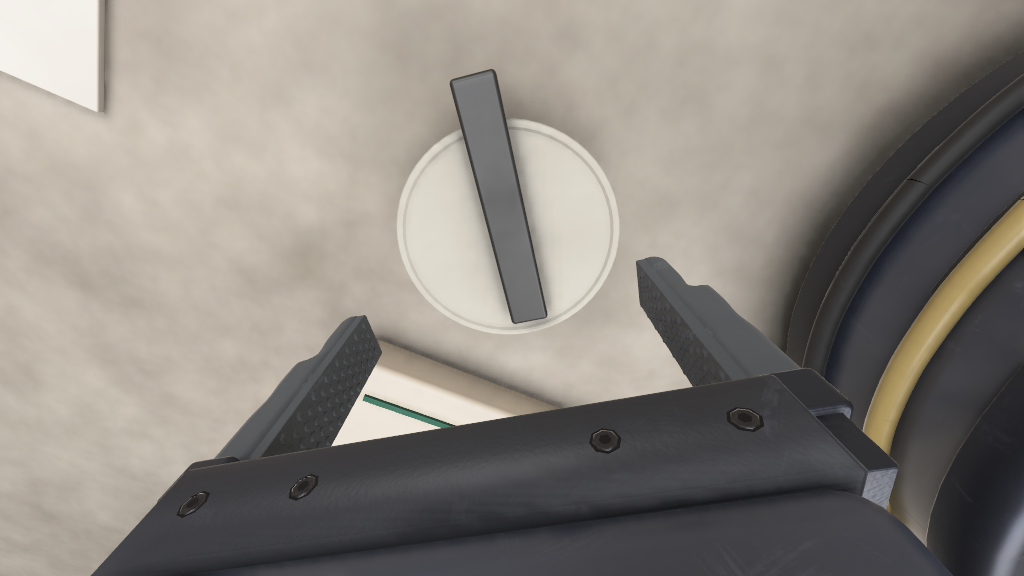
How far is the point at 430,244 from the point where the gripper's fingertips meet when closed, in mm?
154

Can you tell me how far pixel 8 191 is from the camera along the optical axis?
394 mm

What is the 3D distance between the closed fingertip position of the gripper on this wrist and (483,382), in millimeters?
346

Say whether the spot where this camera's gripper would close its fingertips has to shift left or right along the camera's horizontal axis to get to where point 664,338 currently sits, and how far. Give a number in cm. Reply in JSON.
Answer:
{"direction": "right", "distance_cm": 5.5}

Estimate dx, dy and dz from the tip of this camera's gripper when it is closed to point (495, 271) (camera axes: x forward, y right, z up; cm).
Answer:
(14.6, -0.9, 2.2)

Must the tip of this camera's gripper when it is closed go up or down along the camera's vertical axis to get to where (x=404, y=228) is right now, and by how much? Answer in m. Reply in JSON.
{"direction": "up", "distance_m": 0.054}

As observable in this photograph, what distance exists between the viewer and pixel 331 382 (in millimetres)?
126

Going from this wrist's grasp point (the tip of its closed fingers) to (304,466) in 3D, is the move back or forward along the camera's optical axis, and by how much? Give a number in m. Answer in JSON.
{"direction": "back", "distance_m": 0.088}

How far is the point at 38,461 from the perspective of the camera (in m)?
0.565

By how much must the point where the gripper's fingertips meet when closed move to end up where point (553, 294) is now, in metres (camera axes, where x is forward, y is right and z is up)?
(0.154, 0.039, 0.003)

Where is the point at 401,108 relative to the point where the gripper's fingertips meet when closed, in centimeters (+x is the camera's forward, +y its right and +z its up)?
(20.3, -10.1, 17.9)

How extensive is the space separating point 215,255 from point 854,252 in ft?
2.074

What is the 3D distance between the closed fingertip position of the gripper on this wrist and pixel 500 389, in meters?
0.351

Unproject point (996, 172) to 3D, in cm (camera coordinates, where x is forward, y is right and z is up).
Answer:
(26.1, 33.6, 8.0)

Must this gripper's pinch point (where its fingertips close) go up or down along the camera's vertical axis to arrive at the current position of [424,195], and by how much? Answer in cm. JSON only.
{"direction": "up", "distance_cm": 7.6}

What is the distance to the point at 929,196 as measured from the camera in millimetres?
293

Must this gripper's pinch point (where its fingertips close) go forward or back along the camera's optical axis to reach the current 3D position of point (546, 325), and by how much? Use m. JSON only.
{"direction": "forward", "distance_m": 0.165}

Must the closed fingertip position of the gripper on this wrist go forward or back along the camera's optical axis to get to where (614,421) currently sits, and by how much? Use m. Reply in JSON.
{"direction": "back", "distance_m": 0.095}

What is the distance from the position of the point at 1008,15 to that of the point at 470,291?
0.519 metres

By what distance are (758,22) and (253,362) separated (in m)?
0.656
